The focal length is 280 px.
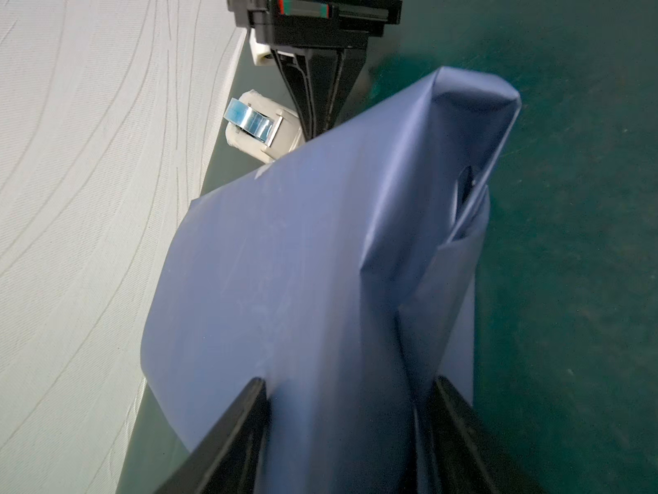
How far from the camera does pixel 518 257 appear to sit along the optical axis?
0.382 feet

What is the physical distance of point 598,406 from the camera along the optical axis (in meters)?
0.09

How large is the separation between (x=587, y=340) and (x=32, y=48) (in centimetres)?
60.4

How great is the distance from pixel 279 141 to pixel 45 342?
0.39m

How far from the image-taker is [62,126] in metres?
0.38

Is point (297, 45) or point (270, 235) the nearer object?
point (270, 235)

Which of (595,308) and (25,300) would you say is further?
(25,300)

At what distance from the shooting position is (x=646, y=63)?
0.324ft

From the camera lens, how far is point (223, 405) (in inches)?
4.50

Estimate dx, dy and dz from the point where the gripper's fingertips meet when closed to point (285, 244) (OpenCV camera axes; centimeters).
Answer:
(-2.2, -4.9, 1.1)

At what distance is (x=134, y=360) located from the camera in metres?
0.43

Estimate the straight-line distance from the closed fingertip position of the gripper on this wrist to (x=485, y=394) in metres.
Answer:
0.06

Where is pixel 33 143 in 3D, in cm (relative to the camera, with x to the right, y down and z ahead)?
(-36.6, -12.1, 36.5)

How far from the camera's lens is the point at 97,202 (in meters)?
0.40

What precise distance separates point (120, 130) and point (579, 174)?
0.53 meters

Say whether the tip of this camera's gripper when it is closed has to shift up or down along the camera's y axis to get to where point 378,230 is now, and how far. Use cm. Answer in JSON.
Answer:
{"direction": "up", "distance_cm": 5.2}

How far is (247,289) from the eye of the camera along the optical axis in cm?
12.0

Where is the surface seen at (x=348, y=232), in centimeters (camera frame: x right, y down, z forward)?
(0.6, -0.4, 8.1)

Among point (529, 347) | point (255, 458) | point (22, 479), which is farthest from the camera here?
point (22, 479)

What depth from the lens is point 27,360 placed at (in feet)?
1.18

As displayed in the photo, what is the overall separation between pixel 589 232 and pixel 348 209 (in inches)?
3.81

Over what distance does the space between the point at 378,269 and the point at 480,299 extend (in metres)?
0.08

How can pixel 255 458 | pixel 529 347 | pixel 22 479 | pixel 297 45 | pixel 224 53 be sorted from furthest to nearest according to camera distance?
pixel 224 53 → pixel 22 479 → pixel 297 45 → pixel 529 347 → pixel 255 458

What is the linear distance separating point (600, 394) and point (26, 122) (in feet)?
1.88

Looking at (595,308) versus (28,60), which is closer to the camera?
(595,308)

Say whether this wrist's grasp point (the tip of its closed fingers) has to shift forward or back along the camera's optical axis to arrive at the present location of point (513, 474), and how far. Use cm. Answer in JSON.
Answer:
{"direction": "back", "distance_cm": 3.9}

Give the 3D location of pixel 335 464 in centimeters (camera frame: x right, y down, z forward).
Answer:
(0.2, 5.1, 7.1)
